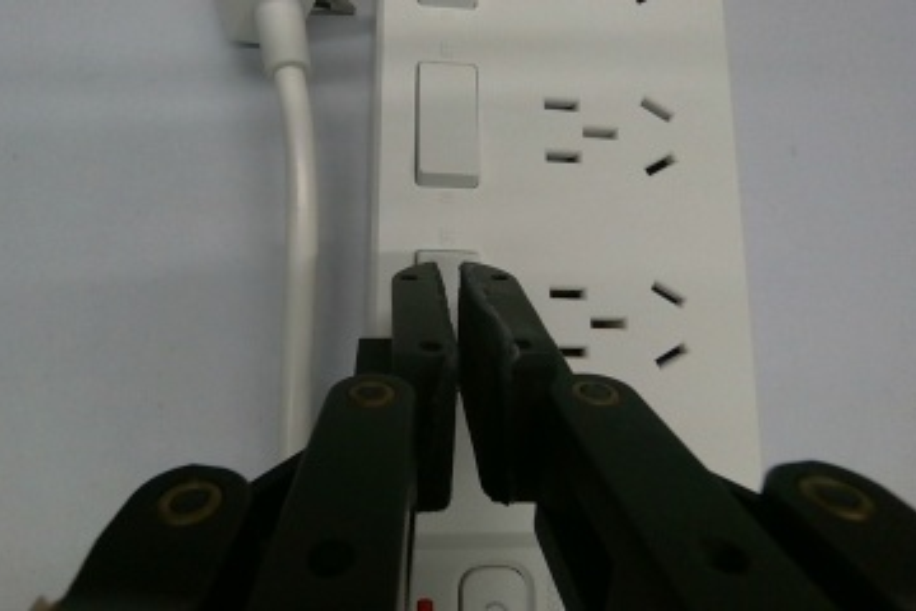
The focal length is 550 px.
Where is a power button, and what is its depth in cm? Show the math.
Position in the image: (492, 584)
Edges: (461, 588), (527, 588)
Apparent size = 527 - 461 = 66 px
Real size ≈ 1.3 cm
Depth = focal length * real size / apparent size = 550 * 1.3 / 66 = 10.8 cm
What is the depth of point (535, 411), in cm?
7.6
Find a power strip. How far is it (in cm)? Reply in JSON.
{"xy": [555, 176], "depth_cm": 12.3}
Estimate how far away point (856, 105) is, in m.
0.161
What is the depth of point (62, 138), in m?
0.138
